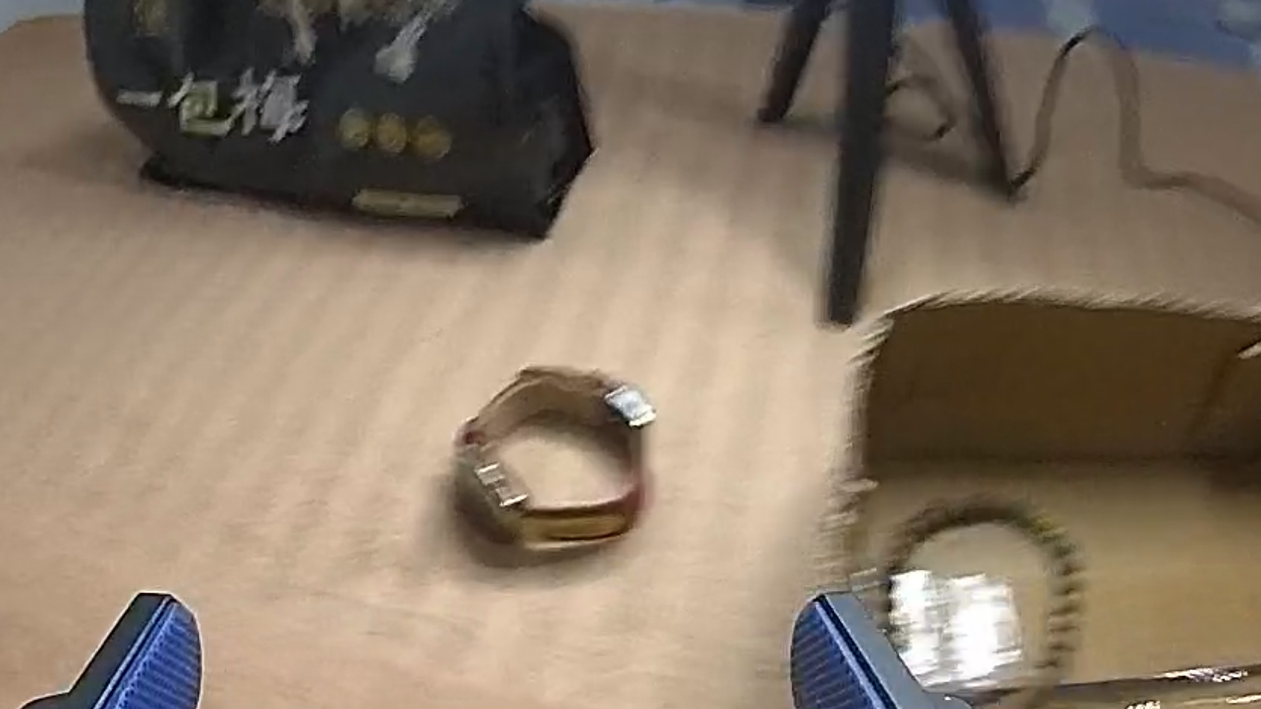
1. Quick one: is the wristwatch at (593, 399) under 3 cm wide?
nope
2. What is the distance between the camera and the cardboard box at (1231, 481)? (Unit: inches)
The camera is 8.8 in from the cardboard box at (1231, 481).
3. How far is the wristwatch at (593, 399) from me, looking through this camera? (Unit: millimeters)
The depth is 287 mm.
